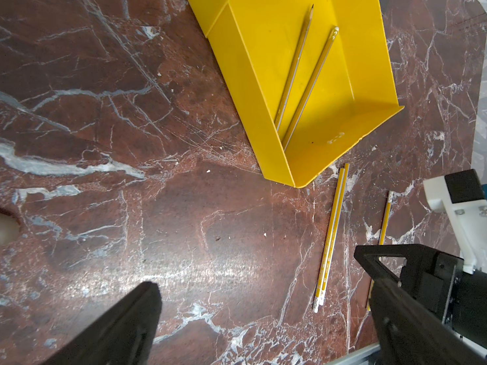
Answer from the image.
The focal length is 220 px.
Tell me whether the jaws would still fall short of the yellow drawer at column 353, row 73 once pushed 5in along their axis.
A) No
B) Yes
B

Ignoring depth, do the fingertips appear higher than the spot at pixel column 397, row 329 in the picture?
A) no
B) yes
B

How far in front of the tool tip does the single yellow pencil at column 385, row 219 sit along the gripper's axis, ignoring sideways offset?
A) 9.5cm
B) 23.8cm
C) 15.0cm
B

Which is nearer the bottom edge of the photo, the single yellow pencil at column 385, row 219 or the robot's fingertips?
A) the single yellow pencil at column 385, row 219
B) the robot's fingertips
B

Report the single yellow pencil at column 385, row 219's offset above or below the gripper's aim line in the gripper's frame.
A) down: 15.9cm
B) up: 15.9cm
A

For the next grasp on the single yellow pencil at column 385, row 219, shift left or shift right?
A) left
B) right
B

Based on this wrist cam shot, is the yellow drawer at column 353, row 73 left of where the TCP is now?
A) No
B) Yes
A

